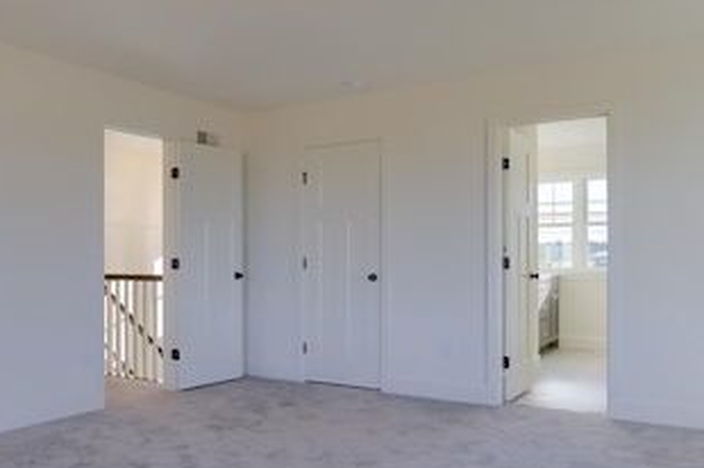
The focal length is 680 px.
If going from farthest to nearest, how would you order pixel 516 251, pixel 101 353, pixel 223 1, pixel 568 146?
pixel 568 146 → pixel 516 251 → pixel 101 353 → pixel 223 1

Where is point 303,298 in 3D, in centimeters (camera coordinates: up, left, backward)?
(-57, 46, -598)

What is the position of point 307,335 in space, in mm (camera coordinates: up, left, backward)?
(-891, 417, -5984)

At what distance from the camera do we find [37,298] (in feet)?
13.8

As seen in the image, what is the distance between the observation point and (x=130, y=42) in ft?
13.4

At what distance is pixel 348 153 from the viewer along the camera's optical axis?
231 inches

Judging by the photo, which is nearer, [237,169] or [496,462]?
[496,462]

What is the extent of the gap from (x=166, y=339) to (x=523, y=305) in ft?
9.50

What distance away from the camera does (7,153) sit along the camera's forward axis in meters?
4.04

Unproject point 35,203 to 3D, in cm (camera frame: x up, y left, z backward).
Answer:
(21, 209, -421)

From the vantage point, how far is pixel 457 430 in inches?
174

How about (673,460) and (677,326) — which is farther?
(677,326)

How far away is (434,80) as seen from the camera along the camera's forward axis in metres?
5.46

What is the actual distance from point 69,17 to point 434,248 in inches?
124

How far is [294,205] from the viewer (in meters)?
6.08

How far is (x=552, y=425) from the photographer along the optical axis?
183 inches

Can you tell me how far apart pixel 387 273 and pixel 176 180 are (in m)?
1.87

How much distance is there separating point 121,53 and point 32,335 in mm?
1944

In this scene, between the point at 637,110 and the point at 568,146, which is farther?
the point at 568,146

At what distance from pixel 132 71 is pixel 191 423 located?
2.51 metres

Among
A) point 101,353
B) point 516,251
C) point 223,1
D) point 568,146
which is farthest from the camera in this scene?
point 568,146

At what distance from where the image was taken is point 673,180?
4.81 metres

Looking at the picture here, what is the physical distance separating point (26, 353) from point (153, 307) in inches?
79.8
